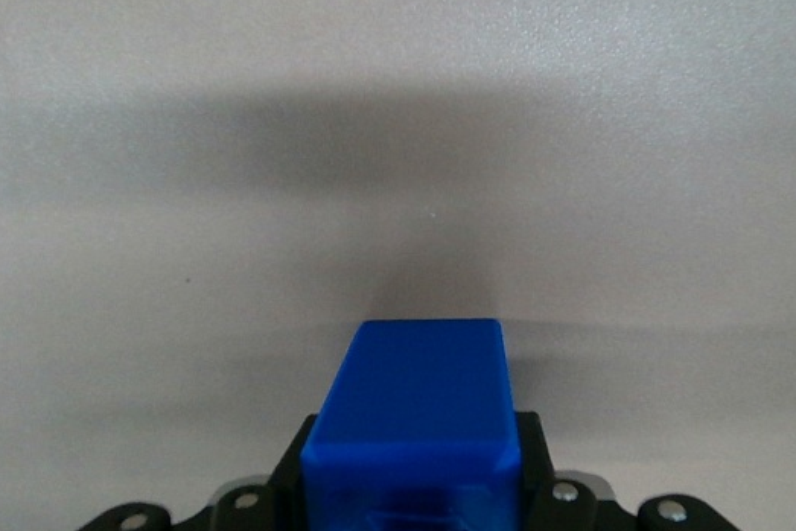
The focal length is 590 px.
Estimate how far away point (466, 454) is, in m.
0.12
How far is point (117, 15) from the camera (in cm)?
17.0
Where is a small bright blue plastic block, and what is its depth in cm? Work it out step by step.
Pixel: (411, 457)
Opposite edges: (302, 454), (519, 454)
Span in pixels = 519 - 302 = 217 px
Actual span ≈ 4.4 cm
Distance = focal length × actual span / span in pixels = 590 × 4.4 / 217 = 12.0 cm
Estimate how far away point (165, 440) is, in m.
0.20
